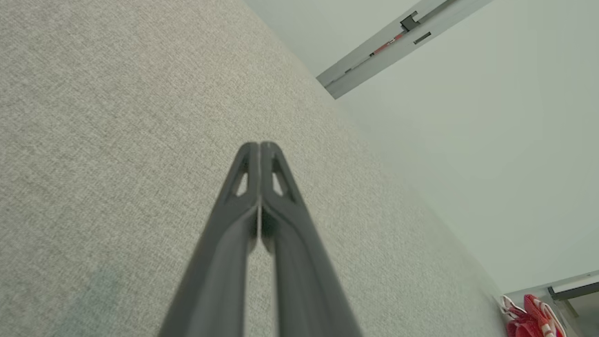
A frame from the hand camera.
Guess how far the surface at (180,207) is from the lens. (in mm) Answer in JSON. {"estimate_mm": 185}
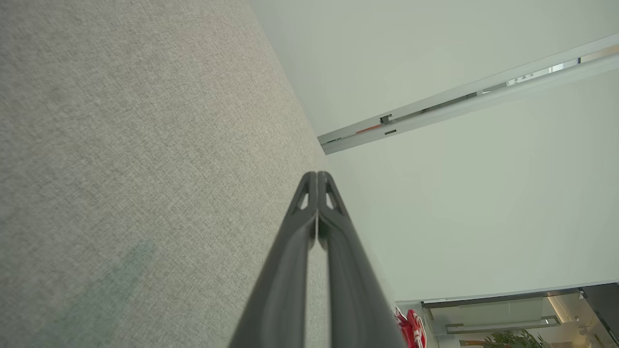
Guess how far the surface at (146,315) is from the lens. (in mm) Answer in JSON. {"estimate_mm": 131}
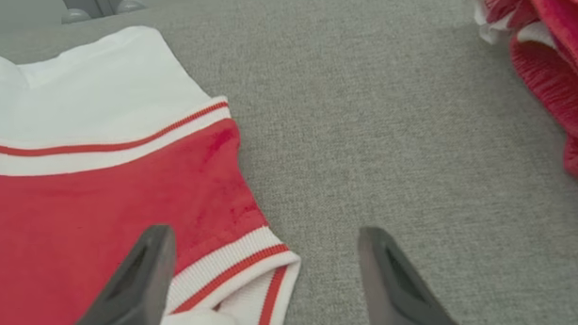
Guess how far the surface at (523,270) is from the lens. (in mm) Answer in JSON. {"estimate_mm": 153}
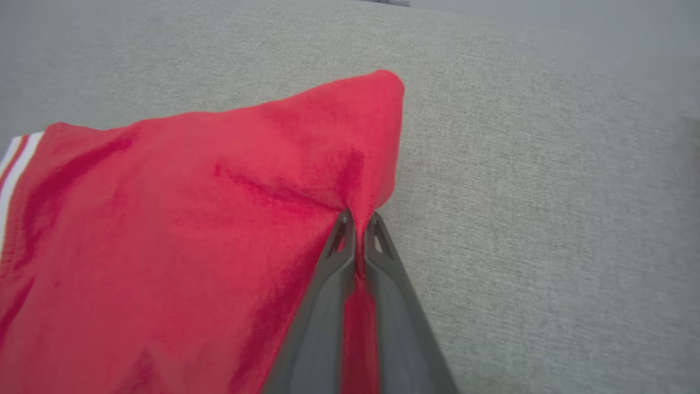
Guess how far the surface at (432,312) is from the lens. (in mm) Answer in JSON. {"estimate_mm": 124}
